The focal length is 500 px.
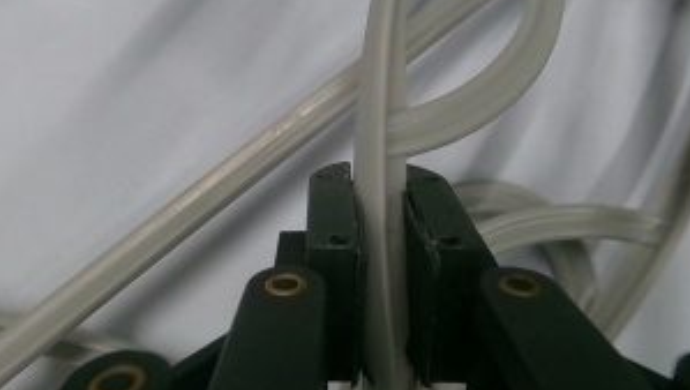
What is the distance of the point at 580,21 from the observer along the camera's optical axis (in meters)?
0.175

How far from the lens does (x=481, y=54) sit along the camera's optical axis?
171mm

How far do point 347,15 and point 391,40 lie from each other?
0.280 feet

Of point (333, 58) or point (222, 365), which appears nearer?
point (222, 365)

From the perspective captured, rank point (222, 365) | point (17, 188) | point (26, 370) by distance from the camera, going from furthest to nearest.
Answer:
1. point (17, 188)
2. point (26, 370)
3. point (222, 365)

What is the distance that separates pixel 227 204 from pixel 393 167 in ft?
0.234

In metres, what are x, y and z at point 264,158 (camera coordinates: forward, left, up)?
(0.153, 0.025, 0.011)

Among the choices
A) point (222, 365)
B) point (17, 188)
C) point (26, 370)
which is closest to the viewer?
point (222, 365)

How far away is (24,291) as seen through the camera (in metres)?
0.145

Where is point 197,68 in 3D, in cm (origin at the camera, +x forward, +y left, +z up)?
(16.6, 5.0, 4.3)

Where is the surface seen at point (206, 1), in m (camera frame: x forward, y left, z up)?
(0.173, 0.049, 0.069)

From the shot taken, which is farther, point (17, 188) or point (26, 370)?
point (17, 188)

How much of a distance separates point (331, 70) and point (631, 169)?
0.101 m

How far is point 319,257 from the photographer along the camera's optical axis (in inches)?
3.01

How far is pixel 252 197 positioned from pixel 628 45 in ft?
0.450

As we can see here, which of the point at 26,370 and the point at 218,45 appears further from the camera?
the point at 218,45

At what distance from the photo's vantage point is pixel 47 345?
0.117m

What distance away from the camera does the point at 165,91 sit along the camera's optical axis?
0.536 feet

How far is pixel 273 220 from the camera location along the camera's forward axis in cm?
15.3

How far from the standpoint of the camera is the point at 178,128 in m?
0.160

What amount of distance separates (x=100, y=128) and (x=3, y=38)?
0.052 meters

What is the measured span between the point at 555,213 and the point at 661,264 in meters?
0.036

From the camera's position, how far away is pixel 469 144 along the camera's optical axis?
6.34 inches
